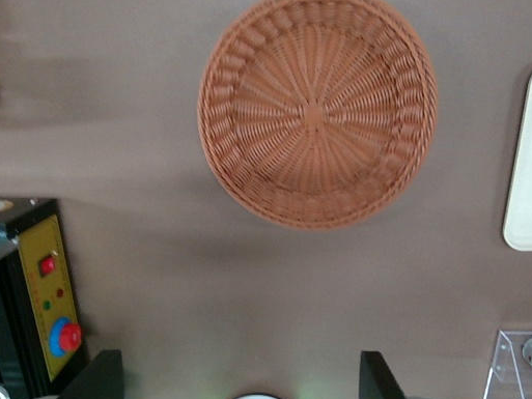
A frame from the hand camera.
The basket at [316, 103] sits 43.0 cm from the gripper's fingertips.
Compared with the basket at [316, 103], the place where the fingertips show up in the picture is lower.
